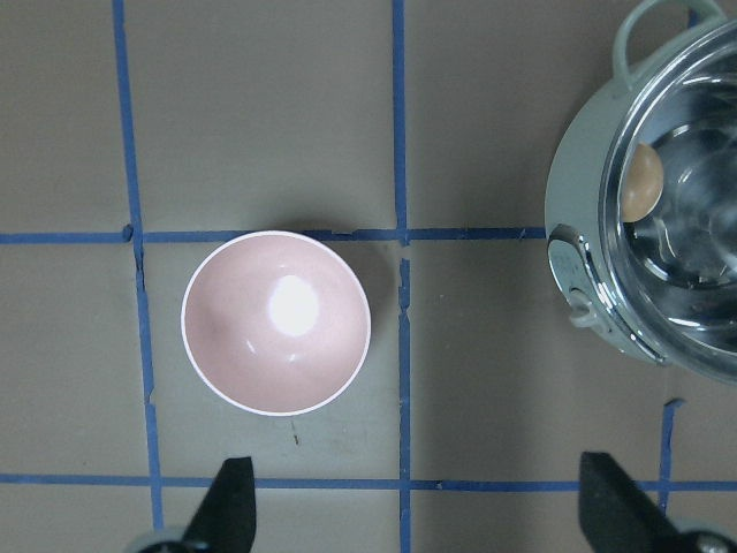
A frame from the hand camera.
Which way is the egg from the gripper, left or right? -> right
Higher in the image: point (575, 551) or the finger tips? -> the finger tips
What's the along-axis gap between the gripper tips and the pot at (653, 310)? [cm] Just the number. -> 20.7
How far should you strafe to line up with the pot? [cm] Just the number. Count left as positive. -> -18.1
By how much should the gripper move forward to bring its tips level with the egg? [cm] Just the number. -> 24.2
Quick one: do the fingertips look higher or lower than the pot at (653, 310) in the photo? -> lower
